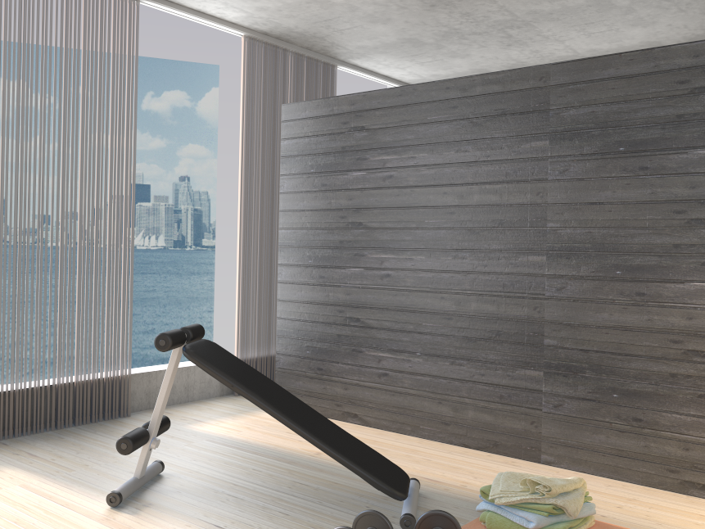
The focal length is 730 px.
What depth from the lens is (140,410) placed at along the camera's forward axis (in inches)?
193

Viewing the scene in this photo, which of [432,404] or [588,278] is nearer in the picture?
[588,278]

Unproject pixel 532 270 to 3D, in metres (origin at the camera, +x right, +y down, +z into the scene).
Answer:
(0.97, 0.03, 3.95)

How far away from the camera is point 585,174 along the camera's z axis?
12.4ft

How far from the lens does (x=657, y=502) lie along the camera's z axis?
3.36m

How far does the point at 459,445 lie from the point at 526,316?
865mm

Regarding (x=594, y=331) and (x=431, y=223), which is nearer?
(x=594, y=331)

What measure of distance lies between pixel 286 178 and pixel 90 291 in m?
1.52

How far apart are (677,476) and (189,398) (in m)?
3.22

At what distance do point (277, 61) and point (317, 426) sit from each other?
3.47m

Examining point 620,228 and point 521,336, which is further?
point 521,336

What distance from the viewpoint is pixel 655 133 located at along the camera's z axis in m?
3.56

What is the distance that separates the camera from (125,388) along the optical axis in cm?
470

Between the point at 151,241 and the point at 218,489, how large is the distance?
3103 cm

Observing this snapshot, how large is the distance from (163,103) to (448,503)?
32.3 metres

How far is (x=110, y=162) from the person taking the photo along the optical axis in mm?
4586

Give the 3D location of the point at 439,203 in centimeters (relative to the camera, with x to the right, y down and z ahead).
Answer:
(51, -36, 431)

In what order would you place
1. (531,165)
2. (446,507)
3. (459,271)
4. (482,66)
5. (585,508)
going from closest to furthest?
(585,508), (446,507), (531,165), (459,271), (482,66)

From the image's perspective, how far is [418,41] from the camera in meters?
5.65

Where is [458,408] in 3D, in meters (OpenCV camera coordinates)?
(0.62, 0.83, 4.23)

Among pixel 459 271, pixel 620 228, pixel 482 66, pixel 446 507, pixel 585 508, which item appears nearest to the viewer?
pixel 585 508

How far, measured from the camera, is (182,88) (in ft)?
110

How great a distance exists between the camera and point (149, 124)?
3293 centimetres
